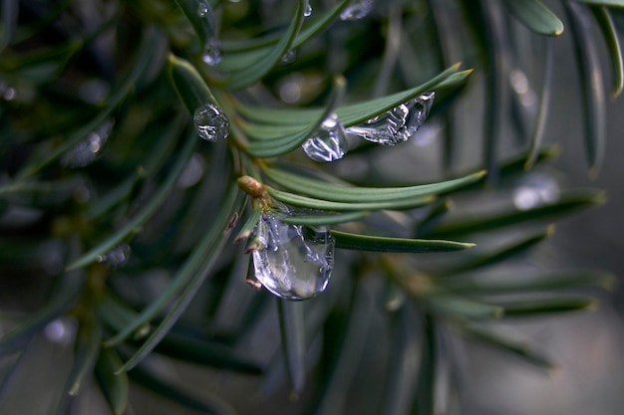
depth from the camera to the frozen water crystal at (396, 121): 10.5 cm
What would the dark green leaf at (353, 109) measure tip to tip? 2.3 cm
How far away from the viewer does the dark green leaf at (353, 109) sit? 9.9 cm
